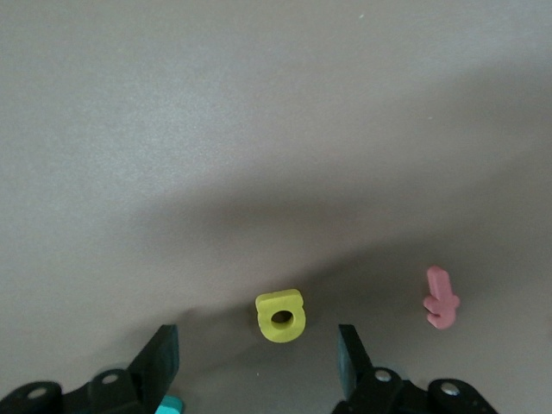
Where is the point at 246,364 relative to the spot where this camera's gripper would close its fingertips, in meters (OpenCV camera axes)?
(-0.007, 0.021, 0.015)

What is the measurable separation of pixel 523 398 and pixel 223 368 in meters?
0.186

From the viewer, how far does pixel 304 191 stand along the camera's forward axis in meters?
0.173

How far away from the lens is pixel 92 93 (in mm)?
155

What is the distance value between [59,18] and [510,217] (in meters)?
0.253

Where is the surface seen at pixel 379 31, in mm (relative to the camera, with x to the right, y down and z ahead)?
(52, -92, 169)

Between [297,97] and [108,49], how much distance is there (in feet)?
0.301

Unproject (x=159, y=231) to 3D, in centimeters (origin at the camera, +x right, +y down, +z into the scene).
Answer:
(-5.9, 1.0, 16.6)

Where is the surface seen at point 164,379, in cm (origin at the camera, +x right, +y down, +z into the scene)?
(-4.7, 7.0, 13.7)

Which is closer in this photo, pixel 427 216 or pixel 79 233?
pixel 79 233

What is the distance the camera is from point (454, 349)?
196 millimetres

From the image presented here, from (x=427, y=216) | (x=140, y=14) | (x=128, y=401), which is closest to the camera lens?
(x=128, y=401)

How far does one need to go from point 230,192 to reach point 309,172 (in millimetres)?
41

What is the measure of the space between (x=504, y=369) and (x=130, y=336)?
0.218 metres

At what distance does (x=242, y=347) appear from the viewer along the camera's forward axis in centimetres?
17.8

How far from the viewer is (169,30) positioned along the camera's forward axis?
15.6cm

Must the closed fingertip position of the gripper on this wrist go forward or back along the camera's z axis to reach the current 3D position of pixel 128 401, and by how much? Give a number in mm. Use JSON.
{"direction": "back", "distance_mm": 73}

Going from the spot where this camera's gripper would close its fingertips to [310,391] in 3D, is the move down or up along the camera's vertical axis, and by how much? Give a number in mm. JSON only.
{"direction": "down", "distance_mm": 39}

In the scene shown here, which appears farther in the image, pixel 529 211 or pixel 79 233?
pixel 529 211

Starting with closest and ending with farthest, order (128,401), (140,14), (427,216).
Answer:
(128,401), (140,14), (427,216)

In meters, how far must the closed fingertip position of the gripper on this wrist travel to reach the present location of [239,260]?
0.039

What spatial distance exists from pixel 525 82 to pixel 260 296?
0.186 metres

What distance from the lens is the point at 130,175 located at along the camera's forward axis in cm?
16.1

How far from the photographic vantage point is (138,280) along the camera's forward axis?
16.7 centimetres

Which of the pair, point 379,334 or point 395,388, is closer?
point 395,388

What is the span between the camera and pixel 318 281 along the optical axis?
18.0cm

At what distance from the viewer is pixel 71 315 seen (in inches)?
6.47
